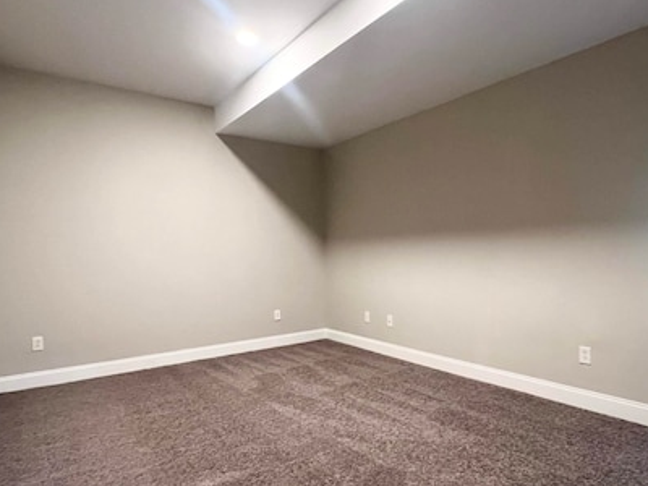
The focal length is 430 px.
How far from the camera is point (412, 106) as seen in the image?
4067 millimetres

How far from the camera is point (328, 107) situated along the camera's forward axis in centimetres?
405

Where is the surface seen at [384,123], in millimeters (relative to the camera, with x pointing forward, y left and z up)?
(4611, -675, 1259)

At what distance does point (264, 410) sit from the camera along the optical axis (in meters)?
3.03

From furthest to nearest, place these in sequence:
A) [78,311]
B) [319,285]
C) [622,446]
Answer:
[319,285] → [78,311] → [622,446]

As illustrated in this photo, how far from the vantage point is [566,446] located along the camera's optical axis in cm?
224

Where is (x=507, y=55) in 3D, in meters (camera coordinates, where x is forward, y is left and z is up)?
(2.98, -1.31, 1.31)

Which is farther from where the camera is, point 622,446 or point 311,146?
point 311,146

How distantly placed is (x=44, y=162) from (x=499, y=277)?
158 inches

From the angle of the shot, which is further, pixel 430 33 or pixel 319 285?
pixel 319 285

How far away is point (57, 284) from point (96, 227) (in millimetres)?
594

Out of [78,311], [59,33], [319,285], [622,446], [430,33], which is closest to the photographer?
[622,446]

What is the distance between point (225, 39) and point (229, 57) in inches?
11.0

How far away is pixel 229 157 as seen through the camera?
490 cm

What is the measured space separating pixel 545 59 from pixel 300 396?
122 inches

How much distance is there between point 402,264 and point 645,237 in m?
2.25

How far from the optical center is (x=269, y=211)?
5158mm

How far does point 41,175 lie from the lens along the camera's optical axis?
3920mm

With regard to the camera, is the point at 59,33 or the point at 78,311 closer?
the point at 59,33

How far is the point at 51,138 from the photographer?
3.97m

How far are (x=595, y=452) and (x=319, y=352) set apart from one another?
3.00 m

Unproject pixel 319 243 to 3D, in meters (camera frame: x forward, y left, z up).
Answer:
(5.57, 0.02, -0.03)

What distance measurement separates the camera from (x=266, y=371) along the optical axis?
4020mm
